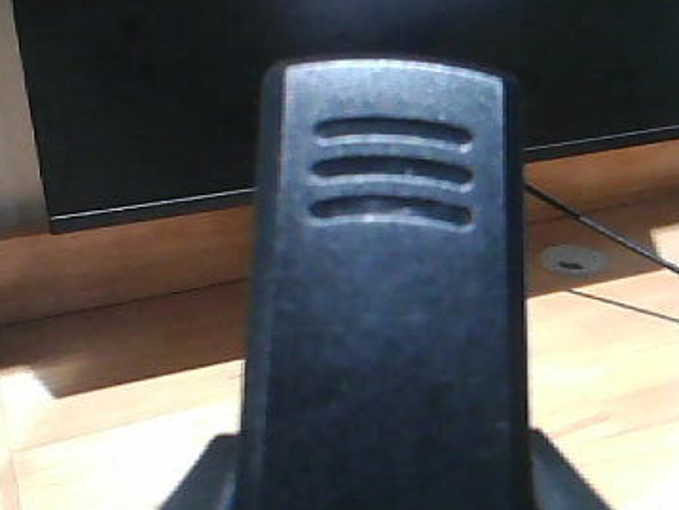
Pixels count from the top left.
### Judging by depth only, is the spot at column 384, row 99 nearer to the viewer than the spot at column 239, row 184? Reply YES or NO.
YES

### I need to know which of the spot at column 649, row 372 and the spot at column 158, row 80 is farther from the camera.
The spot at column 649, row 372, I'd say.

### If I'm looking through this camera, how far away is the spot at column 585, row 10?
That's 27.4 inches.

